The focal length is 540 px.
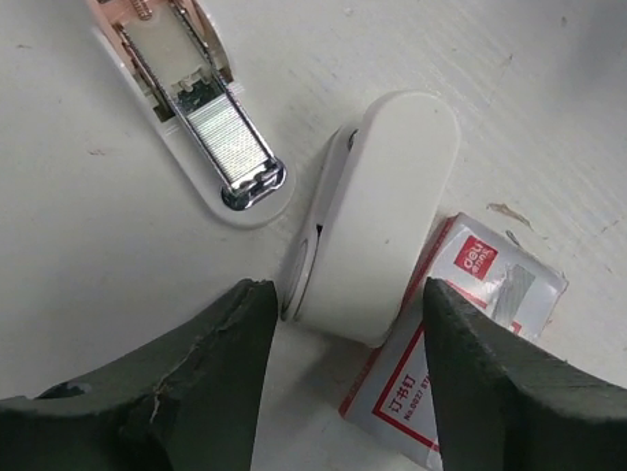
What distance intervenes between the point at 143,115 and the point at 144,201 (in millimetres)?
25

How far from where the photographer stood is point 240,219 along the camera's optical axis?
15.5 centimetres

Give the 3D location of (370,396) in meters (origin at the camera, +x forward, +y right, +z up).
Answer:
(0.150, 0.016, -0.045)

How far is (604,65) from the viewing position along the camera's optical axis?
17.7cm

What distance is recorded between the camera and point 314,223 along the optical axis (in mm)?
145

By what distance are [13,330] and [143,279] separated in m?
0.035

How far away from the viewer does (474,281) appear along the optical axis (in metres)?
0.152

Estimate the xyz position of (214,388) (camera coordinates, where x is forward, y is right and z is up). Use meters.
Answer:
(0.094, -0.017, -0.026)

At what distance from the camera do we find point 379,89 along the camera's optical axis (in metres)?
0.165

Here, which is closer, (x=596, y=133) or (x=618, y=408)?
(x=618, y=408)

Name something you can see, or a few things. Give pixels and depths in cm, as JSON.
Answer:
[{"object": "red-and-white staple box", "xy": [478, 277], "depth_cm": 15.3}, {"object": "stapler", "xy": [200, 126], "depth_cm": 13.8}]

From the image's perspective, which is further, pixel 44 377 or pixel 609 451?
pixel 44 377

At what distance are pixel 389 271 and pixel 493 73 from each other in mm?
84

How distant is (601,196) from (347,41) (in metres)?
0.099

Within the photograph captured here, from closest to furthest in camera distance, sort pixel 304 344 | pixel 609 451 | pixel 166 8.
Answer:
pixel 609 451
pixel 166 8
pixel 304 344

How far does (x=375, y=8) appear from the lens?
0.546ft

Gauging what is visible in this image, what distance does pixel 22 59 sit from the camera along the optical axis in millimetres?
150

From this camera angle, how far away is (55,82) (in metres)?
0.151
